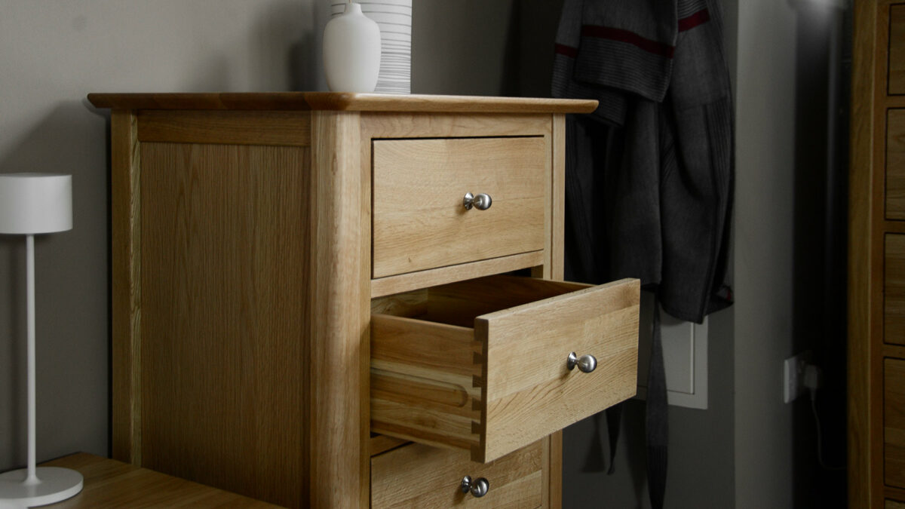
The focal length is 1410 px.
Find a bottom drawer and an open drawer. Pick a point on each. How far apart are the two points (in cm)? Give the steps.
Bottom drawer: pixel (449, 473), depth: about 210.1 cm
Open drawer: pixel (501, 360), depth: about 183.4 cm
Offset across the image: about 20.0 cm
Depth offset = 210.1 - 183.4 = 26.7 cm
Straight-line distance = sqrt(offset across the image^2 + depth offset^2) = sqrt(20.0^2 + 26.7^2) = 33.4 cm
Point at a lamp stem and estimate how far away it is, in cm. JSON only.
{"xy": [31, 356], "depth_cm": 188.9}
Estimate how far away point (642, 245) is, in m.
2.748
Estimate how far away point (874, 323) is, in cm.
276.7
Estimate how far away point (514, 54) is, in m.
3.072
